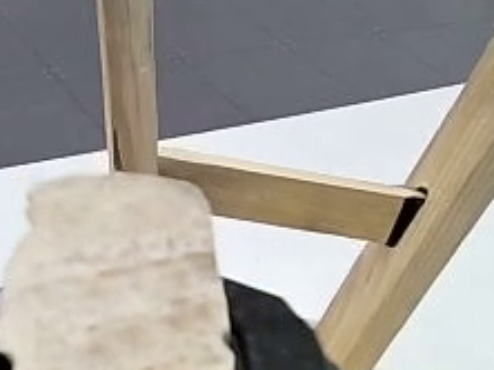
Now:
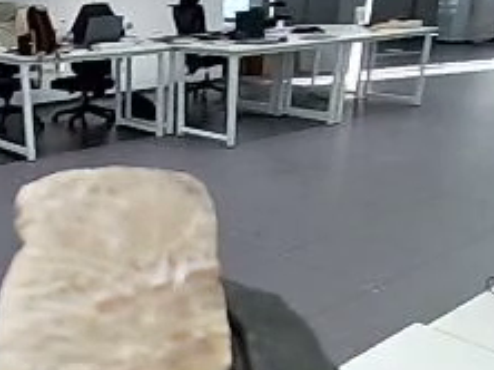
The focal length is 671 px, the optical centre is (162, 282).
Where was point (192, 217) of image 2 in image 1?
moved
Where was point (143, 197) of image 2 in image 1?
moved
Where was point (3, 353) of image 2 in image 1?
moved
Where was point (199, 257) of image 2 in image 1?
moved
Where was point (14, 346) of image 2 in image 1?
moved
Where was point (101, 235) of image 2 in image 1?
moved
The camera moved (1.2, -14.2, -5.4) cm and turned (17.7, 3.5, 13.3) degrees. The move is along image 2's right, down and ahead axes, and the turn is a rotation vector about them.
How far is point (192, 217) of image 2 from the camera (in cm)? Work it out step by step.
Same point in image 1: it moved, so can't triangulate
Estimated depth ≈ 7.8 cm
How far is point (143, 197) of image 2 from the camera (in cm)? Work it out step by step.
Same point in image 1: it moved, so can't triangulate
Estimated depth ≈ 8.1 cm
